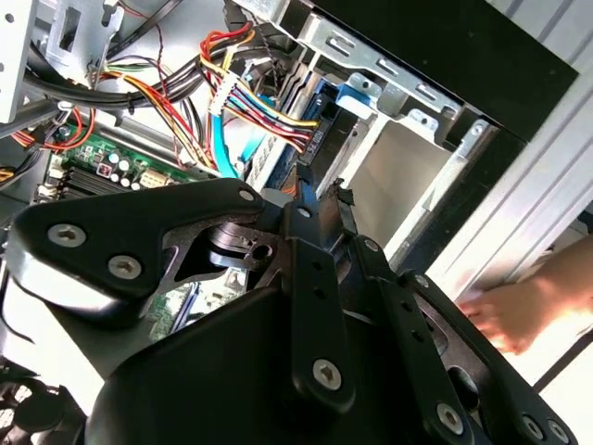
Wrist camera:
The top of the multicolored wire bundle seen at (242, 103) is 16.0 cm above the table.
